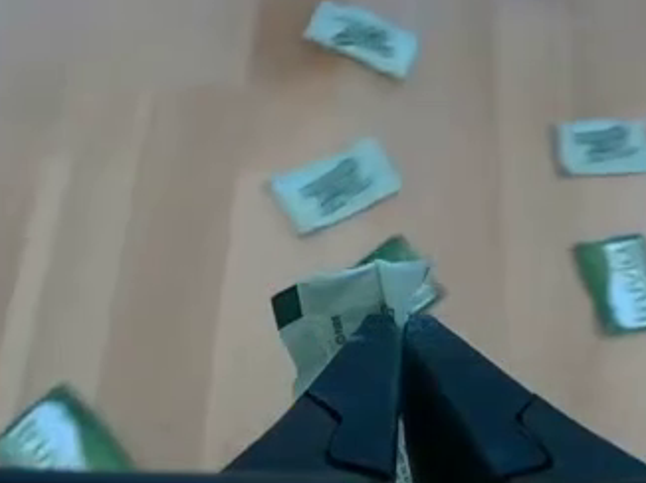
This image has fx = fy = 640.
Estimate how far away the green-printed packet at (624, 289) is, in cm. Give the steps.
Physical size ~ 4.9 cm
Opposite edges: (608, 240), (639, 332)
Apparent size = sqrt((639 - 608)**2 + (332 - 240)**2) = 97 px
Distance from the camera = focal length * physical size / apparent size = 640 * 4.9 / 97 = 32.3 cm
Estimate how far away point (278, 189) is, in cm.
32.6
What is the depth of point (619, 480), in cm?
5.6
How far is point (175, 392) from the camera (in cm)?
28.5
